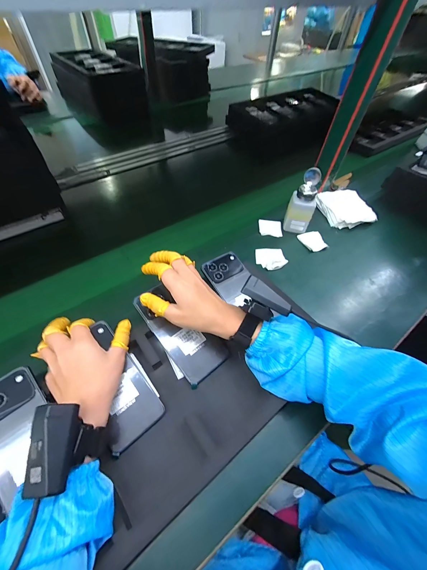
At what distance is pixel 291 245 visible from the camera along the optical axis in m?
0.544

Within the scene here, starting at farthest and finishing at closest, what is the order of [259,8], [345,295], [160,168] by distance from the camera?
[259,8]
[160,168]
[345,295]

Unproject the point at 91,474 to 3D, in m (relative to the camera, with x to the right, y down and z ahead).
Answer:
(-0.122, 0.189, 0.238)

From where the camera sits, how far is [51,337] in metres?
0.310

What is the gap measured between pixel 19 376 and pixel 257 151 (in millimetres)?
961

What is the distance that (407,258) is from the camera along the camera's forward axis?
0.563 m

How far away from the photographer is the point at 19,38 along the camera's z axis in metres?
1.592

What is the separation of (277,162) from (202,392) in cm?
86.3

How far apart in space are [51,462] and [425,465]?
332 millimetres

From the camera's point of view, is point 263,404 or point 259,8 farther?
point 259,8

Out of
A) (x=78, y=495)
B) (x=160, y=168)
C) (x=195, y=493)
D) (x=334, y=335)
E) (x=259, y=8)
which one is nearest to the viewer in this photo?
(x=78, y=495)

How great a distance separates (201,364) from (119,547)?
0.200 meters

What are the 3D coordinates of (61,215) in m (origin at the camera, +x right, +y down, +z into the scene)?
(-0.360, -0.164, 0.564)

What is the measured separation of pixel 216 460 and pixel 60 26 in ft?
8.863

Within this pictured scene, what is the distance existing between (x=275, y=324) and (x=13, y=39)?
2508 millimetres

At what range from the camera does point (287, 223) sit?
553 millimetres

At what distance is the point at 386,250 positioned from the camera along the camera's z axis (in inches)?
22.17

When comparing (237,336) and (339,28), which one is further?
(339,28)

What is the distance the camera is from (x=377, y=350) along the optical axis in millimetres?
284

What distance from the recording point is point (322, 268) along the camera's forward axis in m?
0.513

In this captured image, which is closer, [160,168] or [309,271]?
[309,271]

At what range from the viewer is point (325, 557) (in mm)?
217

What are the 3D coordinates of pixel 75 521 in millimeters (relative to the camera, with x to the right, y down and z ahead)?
(-119, 203, 205)
